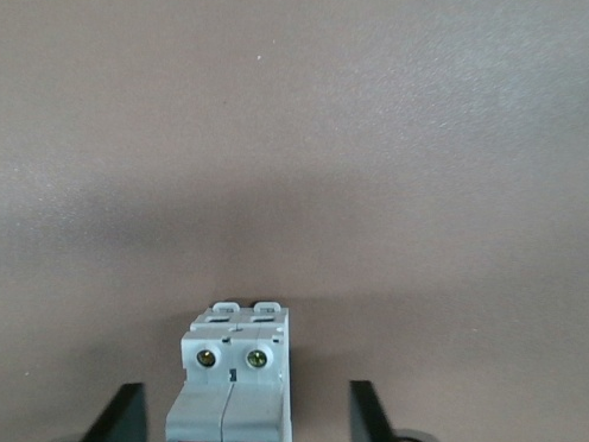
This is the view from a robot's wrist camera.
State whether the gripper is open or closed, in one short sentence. The gripper is open.
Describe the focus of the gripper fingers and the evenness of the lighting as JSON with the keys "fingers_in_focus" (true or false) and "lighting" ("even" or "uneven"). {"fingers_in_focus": false, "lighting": "uneven"}
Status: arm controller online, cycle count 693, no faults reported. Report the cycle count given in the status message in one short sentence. The cycle count is 693.
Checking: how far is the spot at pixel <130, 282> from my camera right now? 19.9 cm
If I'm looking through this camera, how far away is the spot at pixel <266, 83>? 18.6 cm
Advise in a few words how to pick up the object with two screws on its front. Grip firmly by its flat sides.
